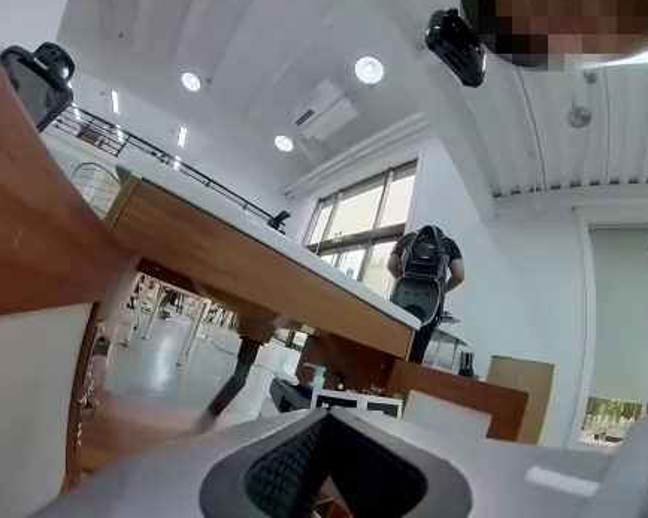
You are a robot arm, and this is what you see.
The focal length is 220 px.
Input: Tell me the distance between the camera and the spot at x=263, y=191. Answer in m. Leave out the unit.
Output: 7.16
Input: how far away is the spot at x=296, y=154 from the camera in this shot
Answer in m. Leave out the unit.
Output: 6.50
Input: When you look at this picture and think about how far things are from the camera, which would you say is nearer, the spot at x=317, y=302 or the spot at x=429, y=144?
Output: spot at x=317, y=302
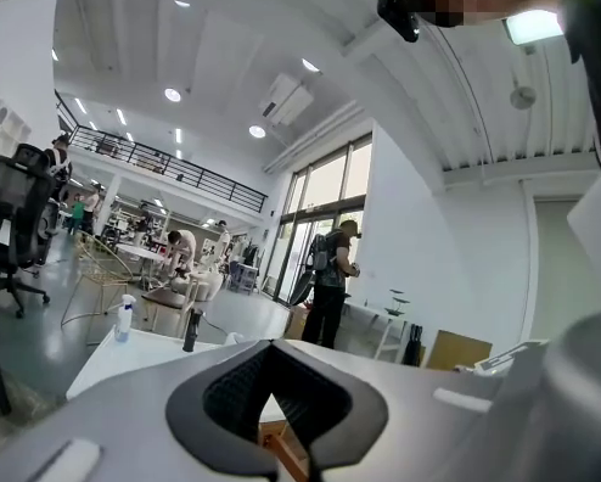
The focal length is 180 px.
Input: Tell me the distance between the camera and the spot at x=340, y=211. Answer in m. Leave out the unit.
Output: 4.05
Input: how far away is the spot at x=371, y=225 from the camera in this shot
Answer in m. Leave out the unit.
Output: 2.92
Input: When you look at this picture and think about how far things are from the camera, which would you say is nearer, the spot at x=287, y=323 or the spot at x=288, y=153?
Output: spot at x=287, y=323
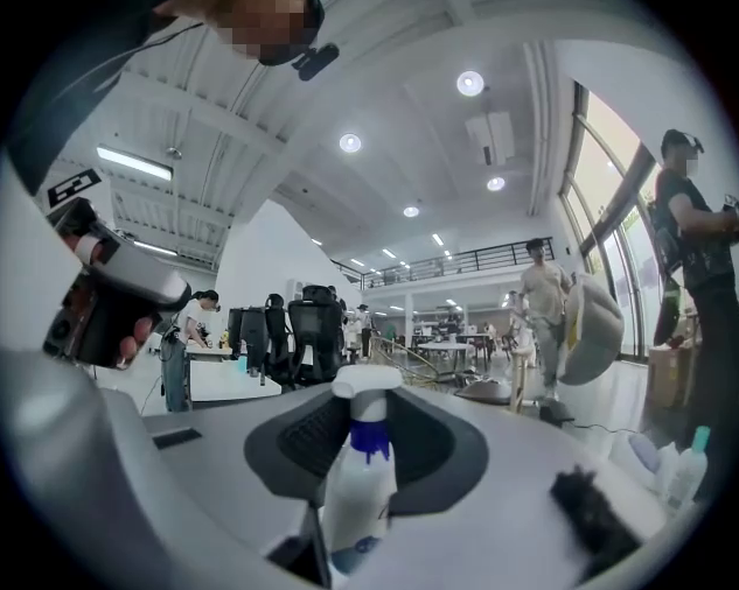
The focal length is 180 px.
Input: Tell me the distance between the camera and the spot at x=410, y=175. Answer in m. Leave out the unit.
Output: 4.91
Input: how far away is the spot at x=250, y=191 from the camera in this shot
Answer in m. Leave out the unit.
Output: 1.80
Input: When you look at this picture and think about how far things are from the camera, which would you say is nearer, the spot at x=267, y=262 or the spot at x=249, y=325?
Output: spot at x=249, y=325
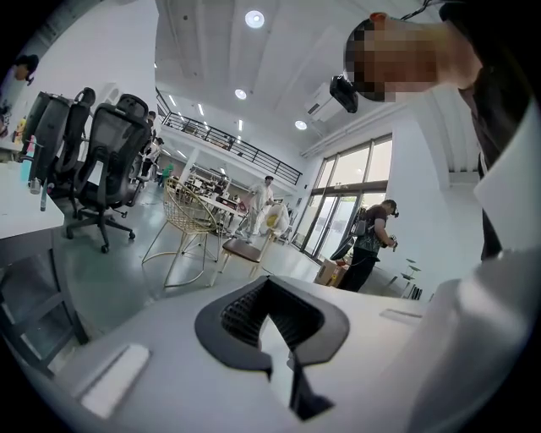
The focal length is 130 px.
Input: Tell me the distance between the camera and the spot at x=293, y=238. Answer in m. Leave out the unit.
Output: 5.38
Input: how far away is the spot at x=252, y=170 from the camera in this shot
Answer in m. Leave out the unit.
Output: 5.72
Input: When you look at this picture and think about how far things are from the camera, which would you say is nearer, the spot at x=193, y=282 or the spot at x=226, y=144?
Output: spot at x=193, y=282
